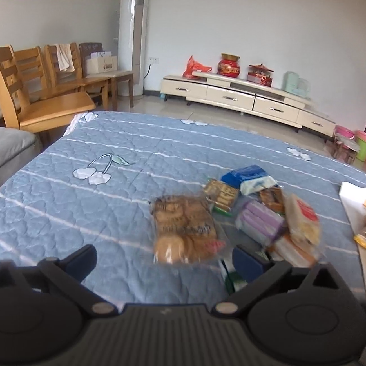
Q1. please estimate depth for the purple pack at pixel <261, 221>
(in m) Use a full sentence.
A1. In this image, the depth of the purple pack at pixel <261, 221> is roughly 0.218 metres.

Q2. I want to know how far the point at <6, 85> is from the camera. (in m) Use a full sentence.
A2. Seen from the camera, the point at <6, 85> lies at a depth of 0.529 metres.

Q3. For this image, determine the depth of the point at <71, 310>. (in m) Use a full sentence.
A3. The point at <71, 310> has a depth from the camera of 0.050 metres.

Q4. Can you tell how far the point at <177, 161> is from the camera? (in m) Use a full sentence.
A4. From where the picture was taken, the point at <177, 161> is about 0.344 metres away.

Q5. Which one is closer to the lens, the point at <240, 142> or the point at <180, 74>, in this image? Use a full sentence.
A5. Between the point at <180, 74> and the point at <240, 142>, the nearer to the camera turns out to be the point at <240, 142>.

